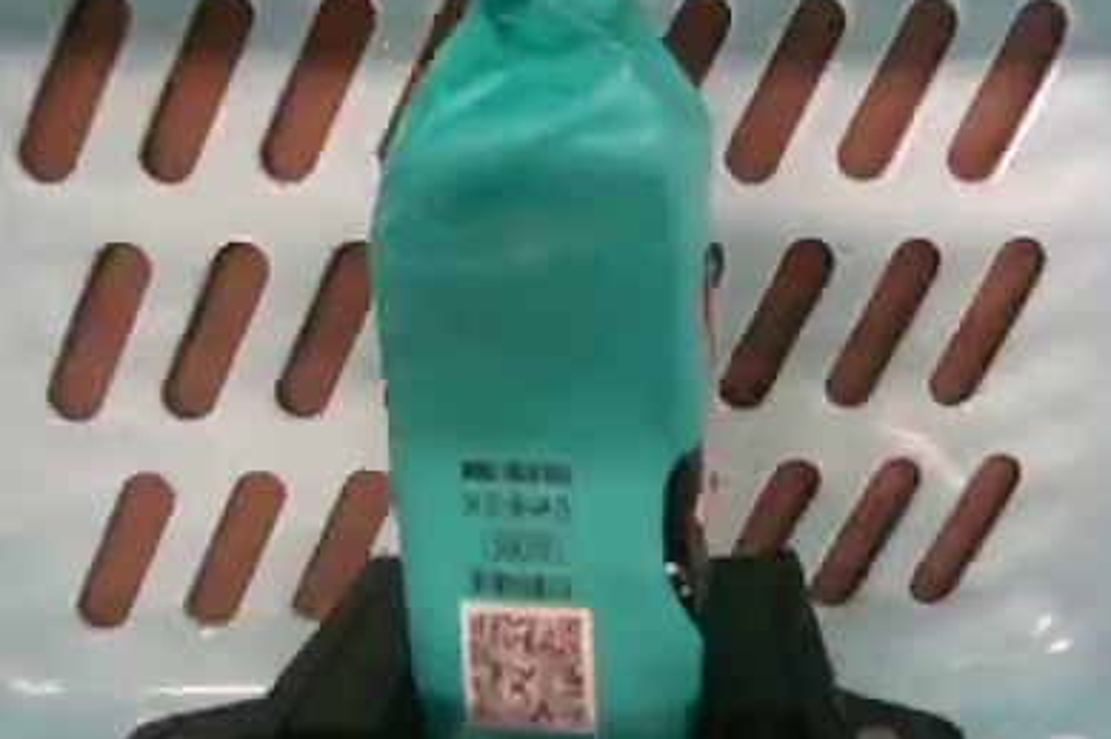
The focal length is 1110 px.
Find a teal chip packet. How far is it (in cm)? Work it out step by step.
Pixel: (541, 215)
Opposite edges: (389, 411), (703, 416)
Span in pixels = sqrt((703 - 389)**2 + (416 - 411)**2) = 314 px
True span ~ 2.9 cm
Distance from the camera = focal length * true span / span in pixels = 1110 * 2.9 / 314 = 10.3 cm
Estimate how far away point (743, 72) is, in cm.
20.9
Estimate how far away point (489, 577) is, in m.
0.106
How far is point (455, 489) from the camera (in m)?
0.104
